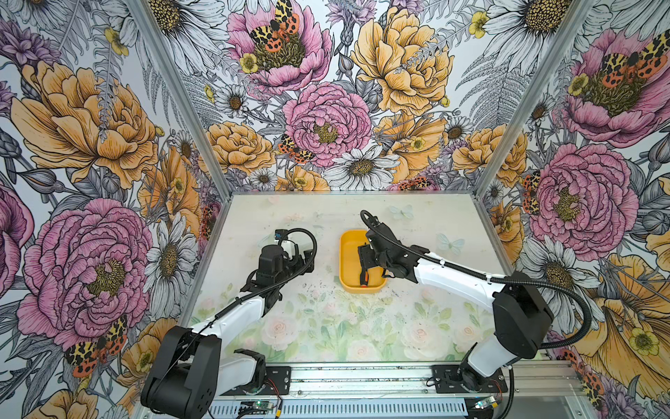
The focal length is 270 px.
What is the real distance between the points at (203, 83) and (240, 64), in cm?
15.0
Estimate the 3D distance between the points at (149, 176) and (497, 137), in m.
1.237
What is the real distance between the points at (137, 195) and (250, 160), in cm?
48.1
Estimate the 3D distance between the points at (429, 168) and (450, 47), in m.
0.480
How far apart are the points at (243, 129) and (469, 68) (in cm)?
83.0
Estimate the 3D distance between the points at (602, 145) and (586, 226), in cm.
21.8
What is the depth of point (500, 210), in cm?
112.2
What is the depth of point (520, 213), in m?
1.002
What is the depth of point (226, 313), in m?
0.525
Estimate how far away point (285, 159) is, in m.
1.136
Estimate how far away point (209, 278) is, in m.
1.000
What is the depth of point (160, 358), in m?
0.430
